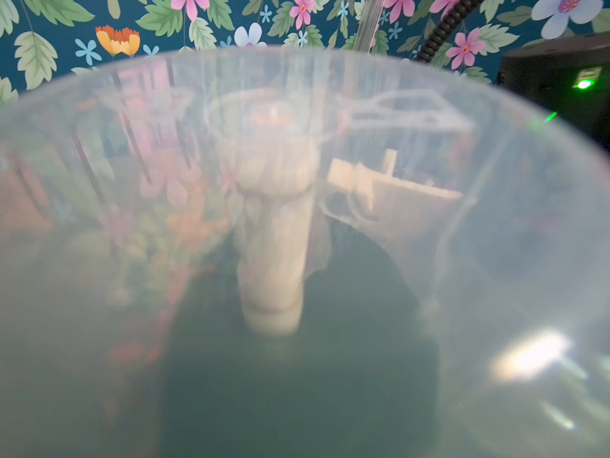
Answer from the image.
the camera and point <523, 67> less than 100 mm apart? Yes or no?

No.

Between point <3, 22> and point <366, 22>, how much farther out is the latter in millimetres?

Approx. 385 mm.

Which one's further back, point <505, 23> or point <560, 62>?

Point <505, 23>.

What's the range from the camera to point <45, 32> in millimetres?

Approx. 318 mm.

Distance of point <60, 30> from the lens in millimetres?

Approx. 327 mm.

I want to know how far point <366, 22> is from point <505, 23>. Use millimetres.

Approx. 292 mm.

